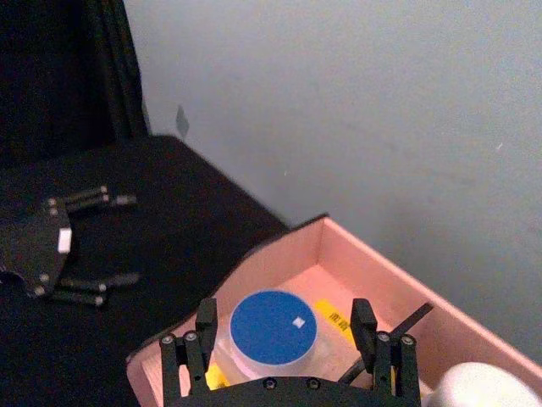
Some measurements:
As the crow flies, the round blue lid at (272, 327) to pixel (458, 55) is 23.4 centimetres.
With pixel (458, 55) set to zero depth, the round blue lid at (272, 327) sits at -4.2 centimetres.
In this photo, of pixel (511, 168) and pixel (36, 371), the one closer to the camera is pixel (511, 168).
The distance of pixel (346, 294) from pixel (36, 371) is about 30.0 centimetres.
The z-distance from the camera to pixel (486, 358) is 20.2 centimetres.
